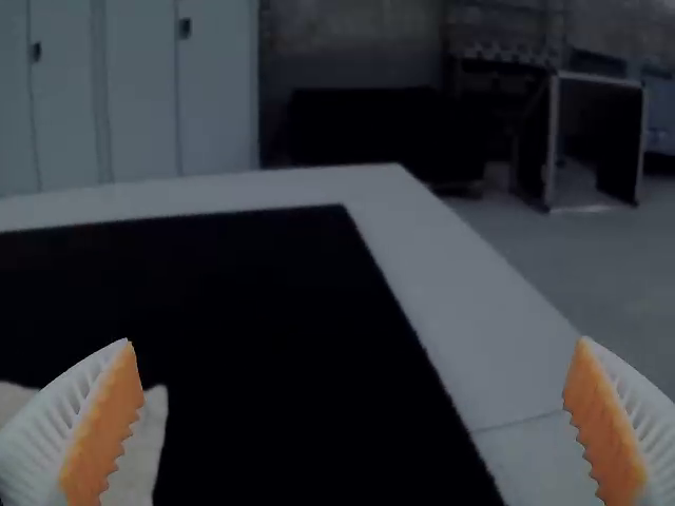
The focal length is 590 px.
How far is point (466, 196) from where the picture was taken?
3.65 m
Work out whether point (299, 50) or point (463, 312) is the more distant one.
Point (299, 50)
How far is point (327, 20) from where the picture was taken?
3.87 m
How far is point (470, 192) from where the picture was taken?
3.74 m
Checking: how far is point (206, 91) from my camera right now?
2.95 m
How far is point (75, 211) from me, looking through this camera?
0.93 m
